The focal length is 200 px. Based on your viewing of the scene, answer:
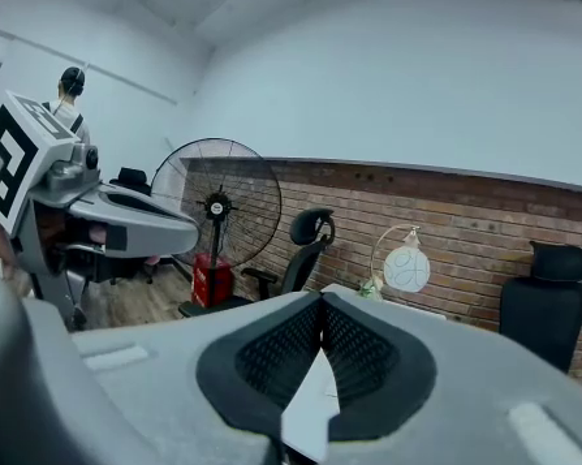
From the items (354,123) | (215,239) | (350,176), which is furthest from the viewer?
(215,239)

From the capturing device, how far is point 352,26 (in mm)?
828

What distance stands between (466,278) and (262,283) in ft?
3.761

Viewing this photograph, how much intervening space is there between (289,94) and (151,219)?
137.9 centimetres

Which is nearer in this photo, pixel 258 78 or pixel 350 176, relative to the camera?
pixel 350 176

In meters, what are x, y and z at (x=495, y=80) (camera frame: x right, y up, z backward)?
(0.895, 0.652, -0.413)

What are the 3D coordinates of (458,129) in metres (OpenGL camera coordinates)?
(0.707, 0.420, -0.570)

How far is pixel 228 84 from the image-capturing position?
1.678 meters

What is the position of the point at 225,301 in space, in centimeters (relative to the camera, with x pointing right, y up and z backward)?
(-41.4, -43.8, -124.6)

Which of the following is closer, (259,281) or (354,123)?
(354,123)

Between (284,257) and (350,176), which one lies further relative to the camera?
(284,257)

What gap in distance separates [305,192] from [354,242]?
459 millimetres

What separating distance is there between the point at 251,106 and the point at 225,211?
91.6 cm

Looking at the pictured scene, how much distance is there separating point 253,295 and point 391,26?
6.808 feet

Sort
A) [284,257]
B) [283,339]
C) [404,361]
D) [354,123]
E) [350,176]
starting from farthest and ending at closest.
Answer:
[284,257]
[350,176]
[354,123]
[283,339]
[404,361]

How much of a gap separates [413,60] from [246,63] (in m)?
1.599

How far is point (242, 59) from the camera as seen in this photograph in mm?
1564

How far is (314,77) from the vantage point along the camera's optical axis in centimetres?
102.5

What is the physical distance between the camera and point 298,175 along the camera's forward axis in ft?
4.191

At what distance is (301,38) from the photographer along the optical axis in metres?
1.094

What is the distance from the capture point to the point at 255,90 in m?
1.385

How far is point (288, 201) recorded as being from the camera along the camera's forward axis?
1330mm

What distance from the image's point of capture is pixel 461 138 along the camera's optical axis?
0.569 meters
